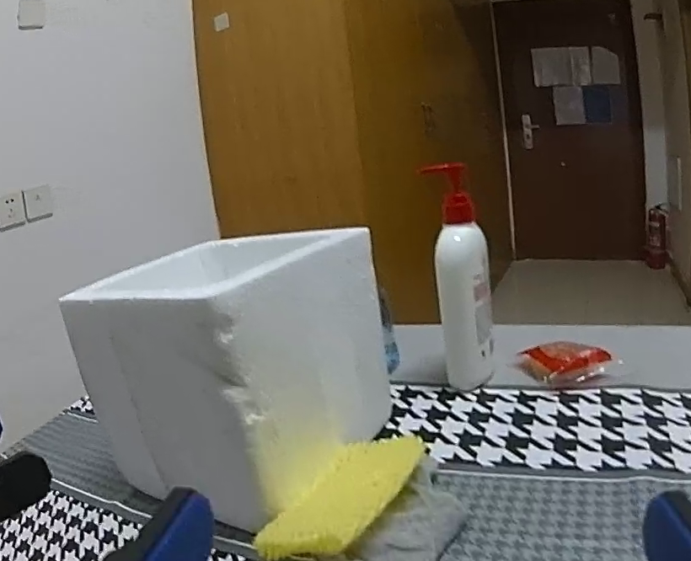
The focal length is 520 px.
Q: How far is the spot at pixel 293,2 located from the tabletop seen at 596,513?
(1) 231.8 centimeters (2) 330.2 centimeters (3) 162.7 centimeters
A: 3
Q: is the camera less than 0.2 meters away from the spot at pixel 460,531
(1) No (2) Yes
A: 1
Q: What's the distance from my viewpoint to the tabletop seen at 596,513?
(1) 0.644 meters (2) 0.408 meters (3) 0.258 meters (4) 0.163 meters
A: 3
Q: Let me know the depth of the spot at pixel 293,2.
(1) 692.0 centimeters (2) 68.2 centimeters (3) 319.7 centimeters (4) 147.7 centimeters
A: 4
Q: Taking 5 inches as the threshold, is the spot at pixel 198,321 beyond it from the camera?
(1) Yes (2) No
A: 1
